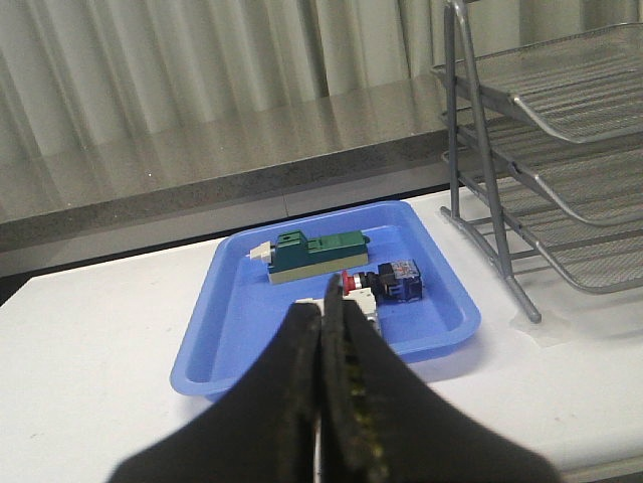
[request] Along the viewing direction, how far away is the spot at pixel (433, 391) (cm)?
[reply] 8 centimeters
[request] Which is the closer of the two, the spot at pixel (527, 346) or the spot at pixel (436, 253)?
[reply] the spot at pixel (527, 346)
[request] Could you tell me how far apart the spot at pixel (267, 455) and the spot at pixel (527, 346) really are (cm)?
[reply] 39 centimeters
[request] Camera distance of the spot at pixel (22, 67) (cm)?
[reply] 122 centimeters
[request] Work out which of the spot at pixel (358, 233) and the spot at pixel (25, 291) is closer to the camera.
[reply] the spot at pixel (358, 233)
